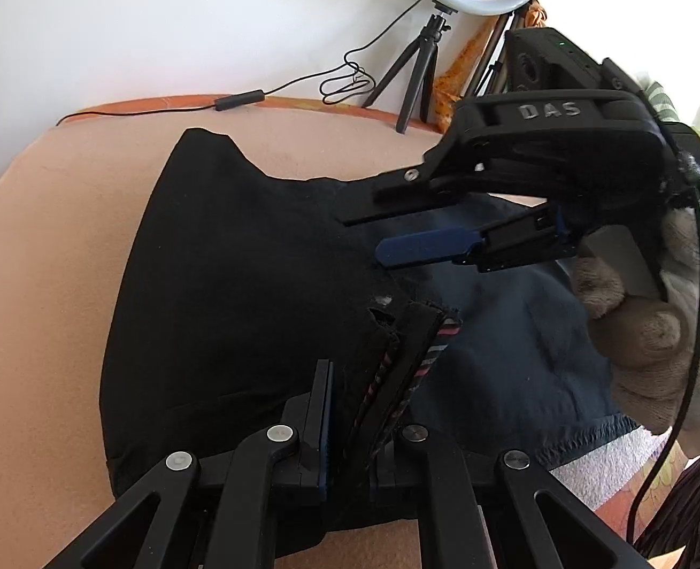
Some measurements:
1. What's the range from the camera to the spot at (378, 50)?
a) 132 mm b) 72 mm c) 241 mm d) 440 mm
d
2. Is the spot at (535, 135) or is the tripod at (428, 30) the farther one from the camera?
a) the spot at (535, 135) b) the tripod at (428, 30)
b
3. Checking: how far is the spot at (499, 347) from my camera right now?
a) 103 mm b) 56 mm c) 188 mm
c
4. Measure how far the tripod at (428, 30) and the spot at (535, 135) are from each other.
a) 463 mm b) 114 mm c) 290 mm d) 182 mm
a
